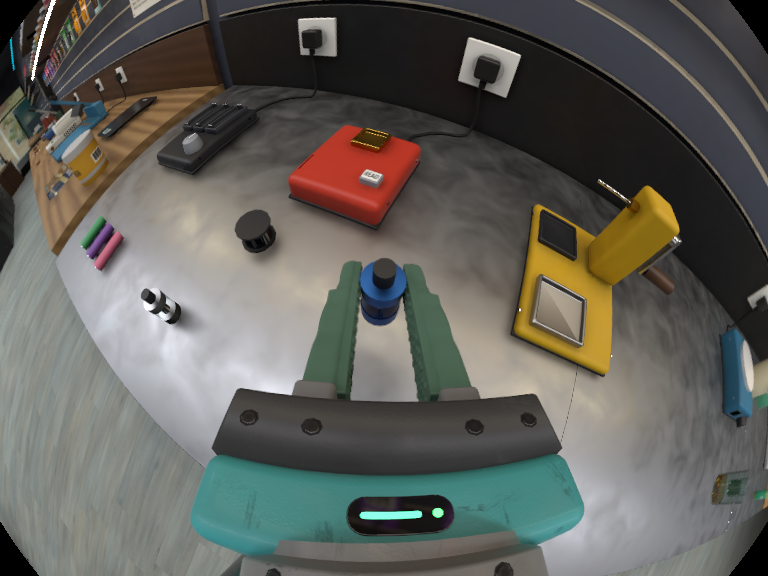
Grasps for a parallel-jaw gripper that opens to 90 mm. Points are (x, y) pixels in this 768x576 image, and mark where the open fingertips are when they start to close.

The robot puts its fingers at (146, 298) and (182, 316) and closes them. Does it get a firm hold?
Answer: Yes

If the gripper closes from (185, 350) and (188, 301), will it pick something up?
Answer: No

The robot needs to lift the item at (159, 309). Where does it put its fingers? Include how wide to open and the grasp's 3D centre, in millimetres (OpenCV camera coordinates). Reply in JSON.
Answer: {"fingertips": [[153, 326], [173, 288]], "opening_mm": 46, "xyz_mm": [-229, 20, 214]}

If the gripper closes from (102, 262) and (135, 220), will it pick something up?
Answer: No

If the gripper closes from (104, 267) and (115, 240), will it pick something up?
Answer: No

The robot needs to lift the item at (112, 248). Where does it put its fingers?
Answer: [[95, 274], [128, 232]]

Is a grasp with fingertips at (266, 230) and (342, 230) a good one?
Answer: No

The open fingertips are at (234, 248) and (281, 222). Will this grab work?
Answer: Yes

